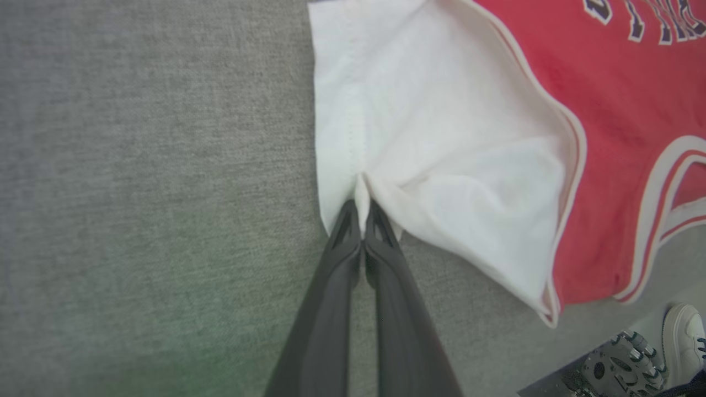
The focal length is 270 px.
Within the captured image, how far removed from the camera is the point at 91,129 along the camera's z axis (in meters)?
0.080

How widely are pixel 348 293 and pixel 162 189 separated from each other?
68 millimetres

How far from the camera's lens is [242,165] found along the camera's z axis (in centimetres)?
9.2

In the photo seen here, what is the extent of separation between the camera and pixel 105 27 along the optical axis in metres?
0.082

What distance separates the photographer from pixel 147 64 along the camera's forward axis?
0.085 metres

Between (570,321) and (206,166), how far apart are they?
187 mm

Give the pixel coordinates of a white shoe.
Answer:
[681,336]

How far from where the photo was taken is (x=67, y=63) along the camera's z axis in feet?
0.258

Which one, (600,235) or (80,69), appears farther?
(600,235)

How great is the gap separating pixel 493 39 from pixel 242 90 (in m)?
0.109

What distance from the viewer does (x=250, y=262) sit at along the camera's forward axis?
0.092 meters

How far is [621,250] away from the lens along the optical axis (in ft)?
0.443

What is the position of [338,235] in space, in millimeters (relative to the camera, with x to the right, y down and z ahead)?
(-5, 15, 85)

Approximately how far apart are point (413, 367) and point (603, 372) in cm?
49.5

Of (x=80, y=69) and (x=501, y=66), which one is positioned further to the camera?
(x=501, y=66)

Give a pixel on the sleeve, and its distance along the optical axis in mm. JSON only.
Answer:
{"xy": [440, 165], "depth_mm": 110}

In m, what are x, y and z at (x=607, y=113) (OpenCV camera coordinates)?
(0.135, -0.040, 0.137)

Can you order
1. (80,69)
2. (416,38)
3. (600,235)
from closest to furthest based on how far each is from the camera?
1. (80,69)
2. (416,38)
3. (600,235)

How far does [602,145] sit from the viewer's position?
0.451ft
